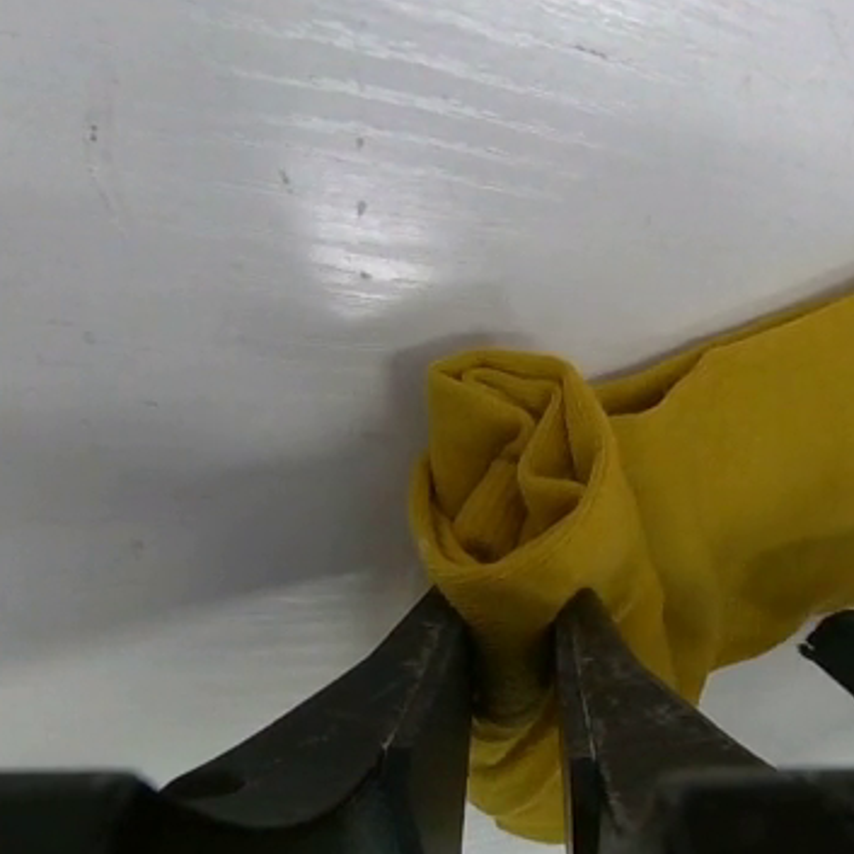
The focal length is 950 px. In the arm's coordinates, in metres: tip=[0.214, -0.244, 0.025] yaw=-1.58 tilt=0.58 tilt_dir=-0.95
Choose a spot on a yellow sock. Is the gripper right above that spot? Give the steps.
Yellow sock: at (789, 472)
Spot straight below the gripper: (467, 543)
Error right in the image ~ 0.061 m
Error up in the image ~ 0.002 m
Image right, in the arm's axes = (cos(yaw), sin(yaw)) = (cos(-1.58), sin(-1.58)) = (-0.009, -1.000)
Image up, in the arm's axes = (-sin(yaw), cos(yaw)) = (1.000, -0.009)
Move = error right * image right + error up * image up = 0.061 * (-0.009, -1.000) + 0.002 * (1.000, -0.009) = (0.001, -0.061) m
Goal = tip + move = (0.214, -0.244) + (0.001, -0.061) = (0.215, -0.305) m
Length of the move = sqrt(0.001**2 + (-0.061)**2) = 0.061 m
Lined up (within 0.02 m)? 0.061 >= 0.02, so no
